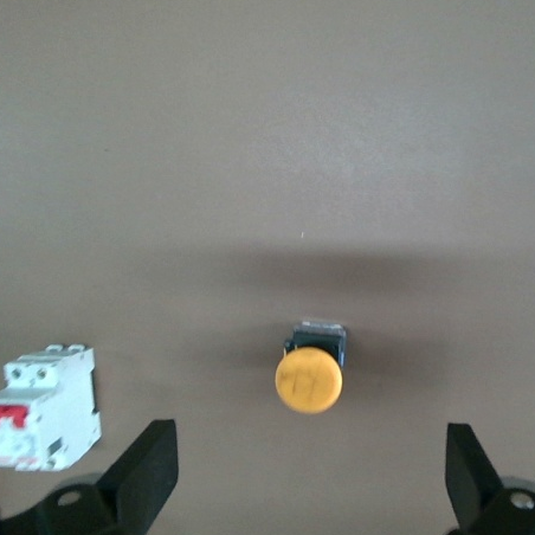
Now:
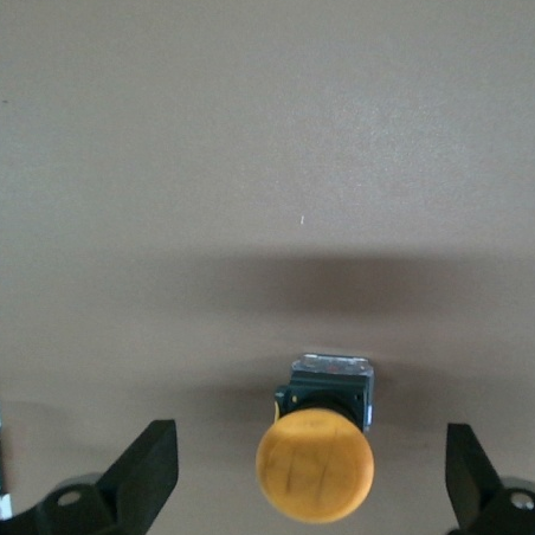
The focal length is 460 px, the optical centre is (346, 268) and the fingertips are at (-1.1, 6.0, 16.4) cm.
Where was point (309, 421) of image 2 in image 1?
[305, 354]
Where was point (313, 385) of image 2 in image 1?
[307, 339]
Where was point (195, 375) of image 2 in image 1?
[227, 335]
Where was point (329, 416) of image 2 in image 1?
[317, 351]
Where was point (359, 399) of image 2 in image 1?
[336, 348]
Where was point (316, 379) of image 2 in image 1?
[310, 336]
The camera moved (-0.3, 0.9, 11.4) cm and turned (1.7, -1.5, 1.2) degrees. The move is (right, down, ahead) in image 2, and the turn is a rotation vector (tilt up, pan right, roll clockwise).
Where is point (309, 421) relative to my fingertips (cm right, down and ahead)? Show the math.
Same point in image 1: (305, 354)
Lens distortion: small
Corrected for the turn = (305, 354) rotated by (-1.7, 1.5, -1.2) degrees = (319, 369)
Disparity in y = 369 - 421 = -52 px
Pixels from centre = 369 - 268 = 101 px
Depth = (focal length * move down - pixels from centre * move ahead) / disparity = (460 * 0.9 - 101 * 11.4) / (-52) = (414 - 1151.4) / (-52) = -737.4 / (-52) = 14.2 cm
Right of the camera = (x - centre x) * depth / focal length = (309 - 346) * 14.2 / 460 = -1.1 cm
Down from the camera = (y - centre y) * depth / focal length = (421 - 268) * 14.2 / 460 = 4.7 cm
Offset = (right, down, depth) - fingertips = (-1.1, 4.7, 14.2) - (-1.1, 6.0, 16.4) = (0.0, -1.3, -2.2) cm
If I closed now, would that point be between the fingertips? maybe
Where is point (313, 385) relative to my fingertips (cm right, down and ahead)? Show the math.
Same point in image 1: (307, 339)
Lens distortion: small
Corrected for the turn = (307, 339) rotated by (-1.7, 1.5, -1.2) degrees = (321, 354)
Disparity in y = 354 - 385 = -31 px
Pixels from centre = 354 - 268 = 86 px
Depth = (focal length * move down - pixels from centre * move ahead) / disparity = (460 * 0.9 - 86 * 11.4) / (-31) = (414 - 980.4) / (-31) = -566.4 / (-31) = 18.3 cm
Right of the camera = (x - centre x) * depth / focal length = (313 - 346) * 18.3 / 460 = -1.3 cm
Down from the camera = (y - centre y) * depth / focal length = (385 - 268) * 18.3 / 460 = 4.7 cm
Offset = (right, down, depth) - fingertips = (-1.3, 4.7, 18.3) - (-1.1, 6.0, 16.4) = (-0.2, -1.3, 1.9) cm
If I closed now, would that point be between the fingertips? no
